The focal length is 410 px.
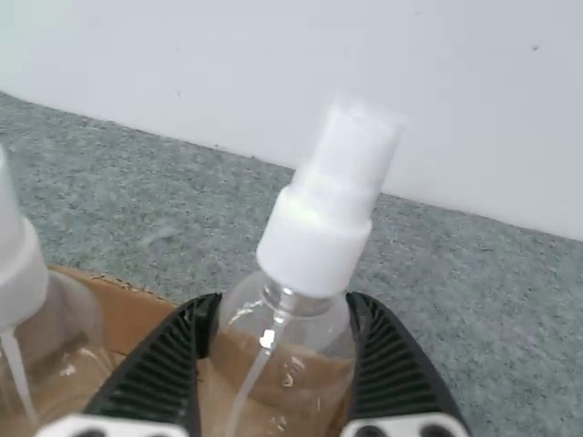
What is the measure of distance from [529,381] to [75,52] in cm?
38.1

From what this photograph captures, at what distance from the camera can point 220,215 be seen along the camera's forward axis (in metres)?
0.291

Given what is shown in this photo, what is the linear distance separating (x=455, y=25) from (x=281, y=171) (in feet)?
0.517

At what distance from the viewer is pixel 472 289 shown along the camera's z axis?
27.3 centimetres

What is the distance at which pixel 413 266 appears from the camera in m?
0.283

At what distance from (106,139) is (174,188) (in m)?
0.080

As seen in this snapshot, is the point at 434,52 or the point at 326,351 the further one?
the point at 434,52

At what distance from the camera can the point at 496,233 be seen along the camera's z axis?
1.042 ft

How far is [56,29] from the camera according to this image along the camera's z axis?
0.309m

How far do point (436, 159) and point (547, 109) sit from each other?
7.6 cm

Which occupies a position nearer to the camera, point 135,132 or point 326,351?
point 326,351

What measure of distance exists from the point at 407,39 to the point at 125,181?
8.62 inches

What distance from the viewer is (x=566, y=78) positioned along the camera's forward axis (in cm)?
25.8

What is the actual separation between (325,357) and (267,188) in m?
0.213

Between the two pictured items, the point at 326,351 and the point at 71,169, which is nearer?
the point at 326,351

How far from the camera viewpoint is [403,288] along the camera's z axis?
26.7cm

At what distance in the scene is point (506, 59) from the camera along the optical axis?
0.851 ft

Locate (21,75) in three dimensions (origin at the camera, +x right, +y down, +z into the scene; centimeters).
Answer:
(-22.8, -11.8, 33.6)

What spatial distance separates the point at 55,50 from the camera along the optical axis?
0.319 meters

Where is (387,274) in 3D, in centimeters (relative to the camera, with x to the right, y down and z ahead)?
(5.9, 3.7, 27.4)

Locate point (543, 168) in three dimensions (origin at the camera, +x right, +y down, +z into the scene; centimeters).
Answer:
(17.5, -3.6, 29.6)
